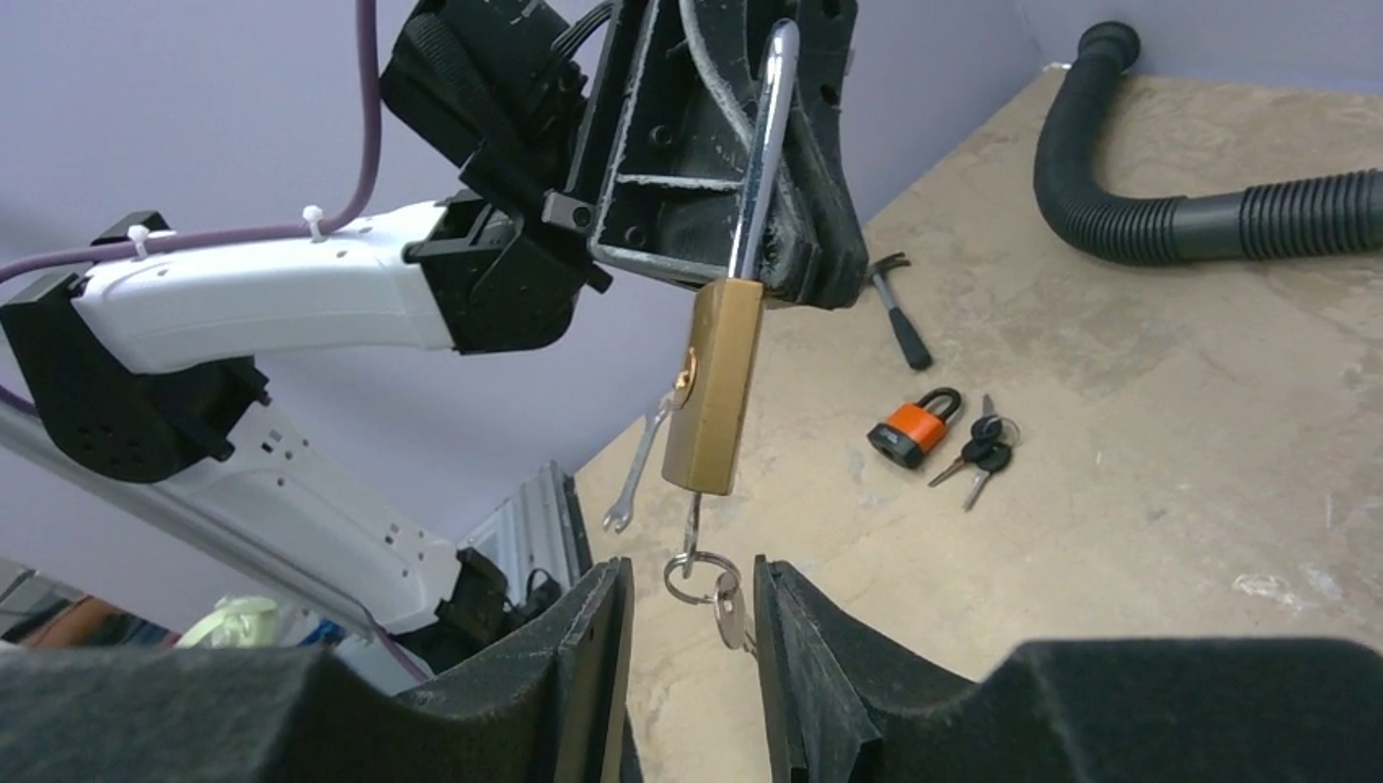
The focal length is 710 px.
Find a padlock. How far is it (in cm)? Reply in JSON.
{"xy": [905, 436], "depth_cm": 52.3}
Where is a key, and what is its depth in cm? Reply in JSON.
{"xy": [1000, 452], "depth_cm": 48.3}
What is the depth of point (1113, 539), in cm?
40.6
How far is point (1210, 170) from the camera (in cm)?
53.4
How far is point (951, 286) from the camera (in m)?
0.634
